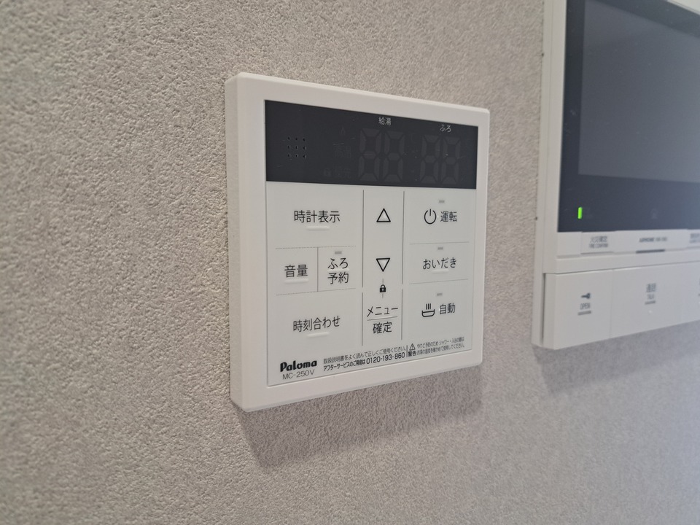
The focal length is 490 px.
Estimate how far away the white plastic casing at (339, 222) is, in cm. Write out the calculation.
Edges: (276, 77), (276, 407)
Actual size: about 13.9 cm
Apparent size = 407 - 77 = 330 px
Distance = focal length * actual size / apparent size = 490 * 13.9 / 330 = 20.6 cm
